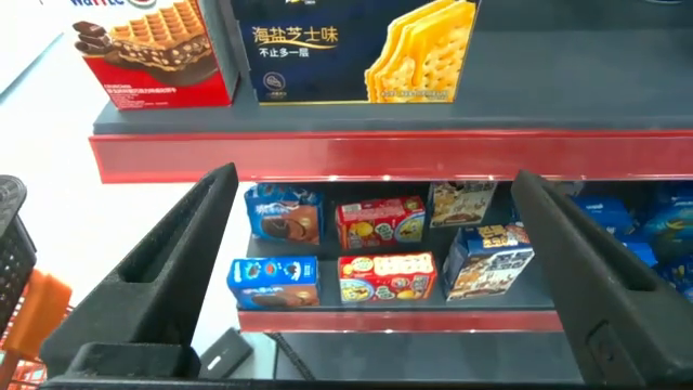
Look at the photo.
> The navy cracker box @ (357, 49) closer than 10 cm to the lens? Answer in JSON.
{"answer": false}
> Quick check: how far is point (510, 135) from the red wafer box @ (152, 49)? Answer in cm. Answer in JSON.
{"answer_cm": 26.4}
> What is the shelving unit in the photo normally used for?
Storing and displaying goods
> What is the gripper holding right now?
Nothing
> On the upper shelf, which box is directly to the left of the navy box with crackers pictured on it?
The red box picturing a waffle
